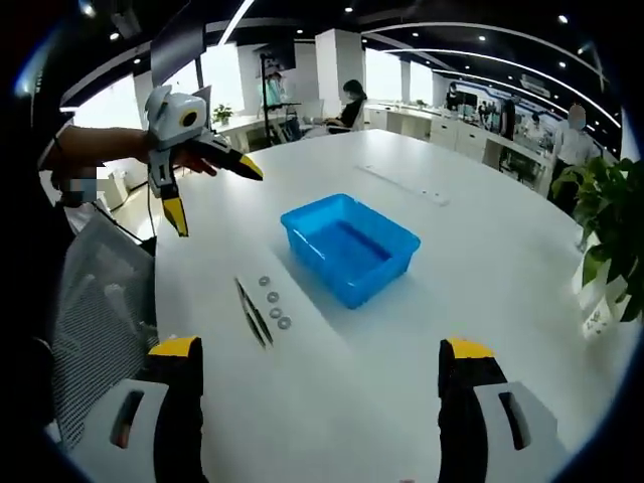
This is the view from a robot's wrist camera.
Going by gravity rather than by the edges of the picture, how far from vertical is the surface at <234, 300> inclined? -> 90 degrees
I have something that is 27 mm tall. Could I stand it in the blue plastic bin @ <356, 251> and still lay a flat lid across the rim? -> yes
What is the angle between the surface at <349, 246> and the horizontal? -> 0 degrees
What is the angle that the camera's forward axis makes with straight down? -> 50 degrees
